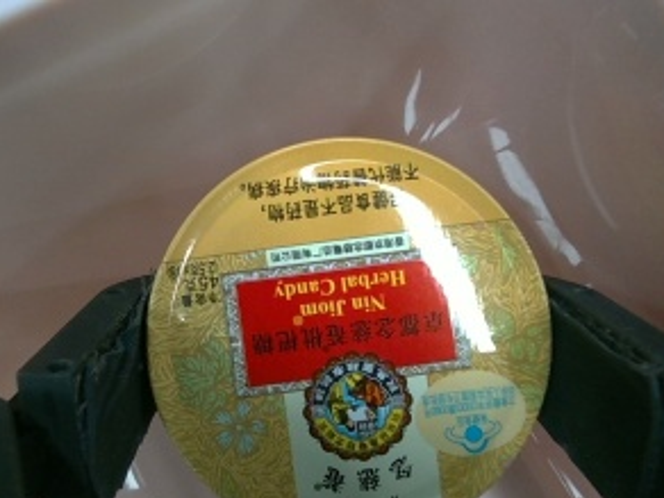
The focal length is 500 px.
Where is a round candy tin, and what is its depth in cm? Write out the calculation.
Location: (349, 312)
Edges: (151, 339), (549, 339)
Size in the image = 549 - 151 = 398 px
Actual size ≈ 6.2 cm
Distance from the camera = focal length * actual size / size in the image = 500 * 6.2 / 398 = 7.8 cm
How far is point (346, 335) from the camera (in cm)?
7.6
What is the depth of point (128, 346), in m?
0.08
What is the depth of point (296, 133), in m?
0.19
